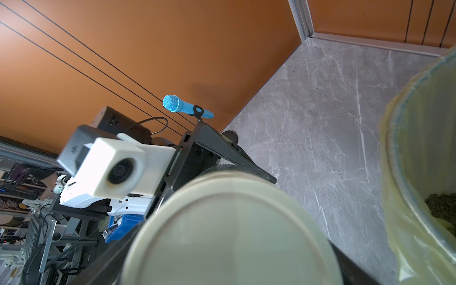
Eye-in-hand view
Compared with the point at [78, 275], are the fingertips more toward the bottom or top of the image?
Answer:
Top
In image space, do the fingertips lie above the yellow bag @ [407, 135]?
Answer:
No
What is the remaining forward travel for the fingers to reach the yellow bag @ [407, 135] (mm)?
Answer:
95 mm
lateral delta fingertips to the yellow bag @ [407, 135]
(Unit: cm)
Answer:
Right: 19.9 cm
